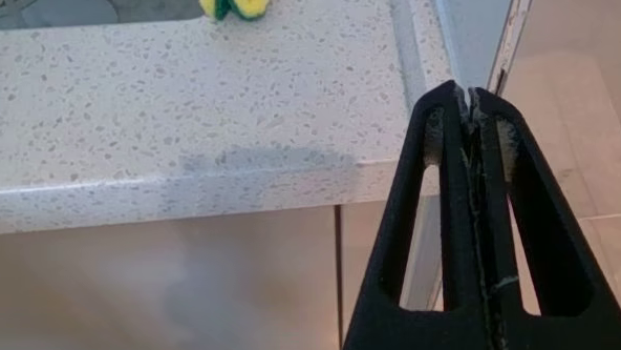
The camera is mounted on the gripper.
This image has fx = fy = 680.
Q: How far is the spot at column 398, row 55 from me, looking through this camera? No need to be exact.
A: 342 millimetres
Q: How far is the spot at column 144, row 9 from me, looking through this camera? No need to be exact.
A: 647 millimetres
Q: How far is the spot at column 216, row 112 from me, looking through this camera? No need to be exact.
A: 329 millimetres
